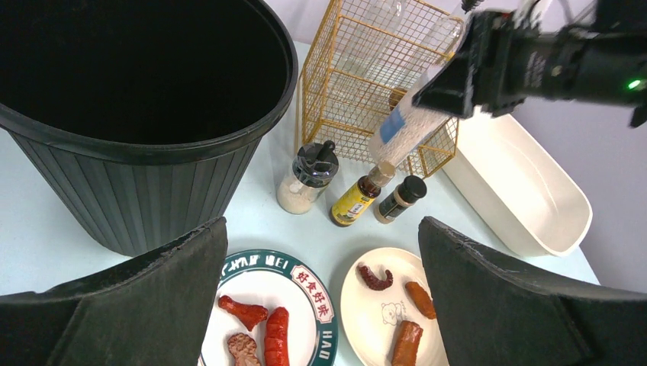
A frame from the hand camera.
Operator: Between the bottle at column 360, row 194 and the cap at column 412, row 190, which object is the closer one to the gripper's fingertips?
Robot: bottle
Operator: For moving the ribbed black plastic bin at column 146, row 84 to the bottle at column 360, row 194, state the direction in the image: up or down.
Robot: down
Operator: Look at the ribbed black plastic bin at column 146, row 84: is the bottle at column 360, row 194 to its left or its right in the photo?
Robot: right
